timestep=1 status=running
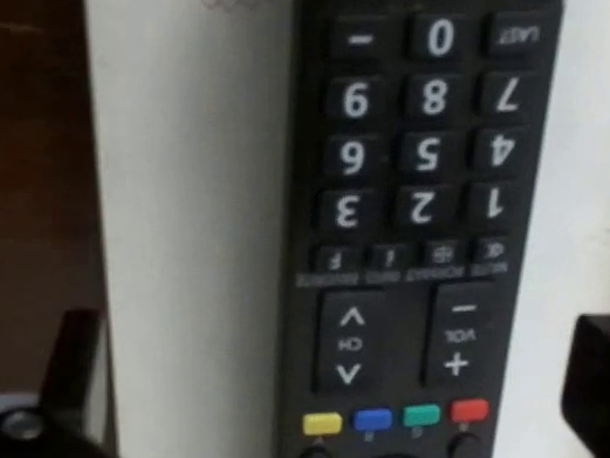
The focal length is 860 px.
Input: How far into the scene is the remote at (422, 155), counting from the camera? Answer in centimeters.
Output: 16.3 cm
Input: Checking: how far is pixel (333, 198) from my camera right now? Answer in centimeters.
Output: 16.1 cm
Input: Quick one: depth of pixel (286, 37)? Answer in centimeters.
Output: 17.5 cm
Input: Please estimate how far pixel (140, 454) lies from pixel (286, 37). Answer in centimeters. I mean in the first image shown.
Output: 10.1 cm
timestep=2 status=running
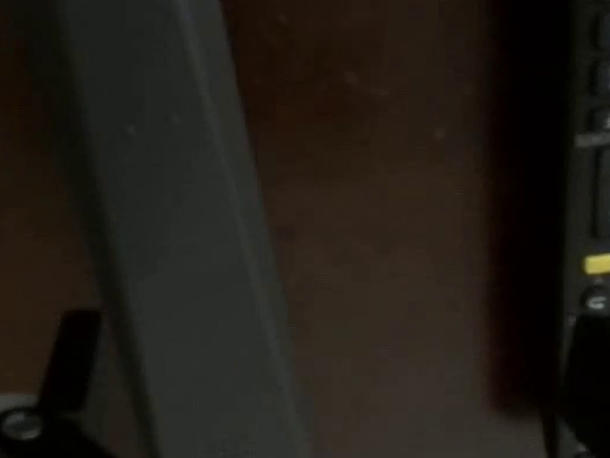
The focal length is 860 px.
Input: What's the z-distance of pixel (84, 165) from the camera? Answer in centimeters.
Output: 19.2 cm
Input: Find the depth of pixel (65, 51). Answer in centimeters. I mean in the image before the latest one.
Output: 16.8 cm
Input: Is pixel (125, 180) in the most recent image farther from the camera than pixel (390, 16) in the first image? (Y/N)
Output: Y
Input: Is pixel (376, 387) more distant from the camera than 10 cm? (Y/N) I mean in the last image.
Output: Y
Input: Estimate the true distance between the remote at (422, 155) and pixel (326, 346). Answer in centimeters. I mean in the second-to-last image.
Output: 4.2 cm
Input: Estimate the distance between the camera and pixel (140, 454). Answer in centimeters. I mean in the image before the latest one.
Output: 19.9 cm
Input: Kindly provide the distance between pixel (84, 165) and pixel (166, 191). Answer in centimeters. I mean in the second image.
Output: 2.0 cm
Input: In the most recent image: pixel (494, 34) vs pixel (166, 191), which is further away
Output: pixel (494, 34)
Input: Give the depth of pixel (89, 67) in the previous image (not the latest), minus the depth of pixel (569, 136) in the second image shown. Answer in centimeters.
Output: -5.2 cm
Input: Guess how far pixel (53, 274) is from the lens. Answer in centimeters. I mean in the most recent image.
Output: 22.3 cm
